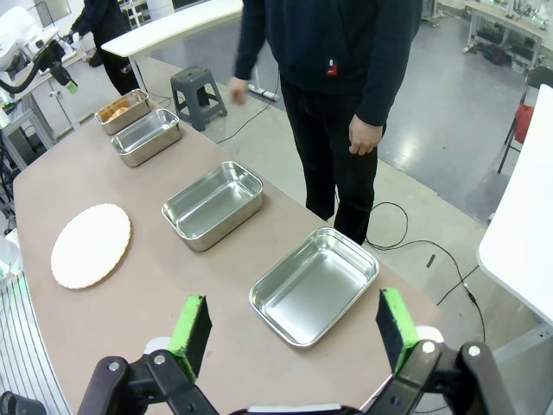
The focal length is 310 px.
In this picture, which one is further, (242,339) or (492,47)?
(492,47)

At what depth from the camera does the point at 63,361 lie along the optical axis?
44.7 centimetres

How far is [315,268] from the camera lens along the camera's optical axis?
20.71 inches

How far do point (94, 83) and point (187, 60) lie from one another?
1173mm

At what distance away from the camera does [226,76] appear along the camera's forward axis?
116.81 inches

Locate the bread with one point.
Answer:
[117,111]

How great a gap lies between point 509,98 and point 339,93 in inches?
105.10

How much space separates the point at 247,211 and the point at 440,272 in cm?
120.6

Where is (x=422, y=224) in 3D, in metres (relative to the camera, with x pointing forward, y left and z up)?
(1.571, -0.785, -0.058)

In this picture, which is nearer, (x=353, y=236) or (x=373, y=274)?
(x=373, y=274)

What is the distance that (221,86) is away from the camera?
2817 mm

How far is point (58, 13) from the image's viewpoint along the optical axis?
111.95 inches

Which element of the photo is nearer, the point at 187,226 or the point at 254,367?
the point at 254,367

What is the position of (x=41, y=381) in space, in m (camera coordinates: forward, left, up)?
(0.548, 0.601, -0.429)

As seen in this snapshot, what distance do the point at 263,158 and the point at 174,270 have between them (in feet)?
5.27

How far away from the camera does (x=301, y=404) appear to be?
0.39 metres

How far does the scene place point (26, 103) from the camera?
1.53m

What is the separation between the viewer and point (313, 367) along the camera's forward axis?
42.2 centimetres
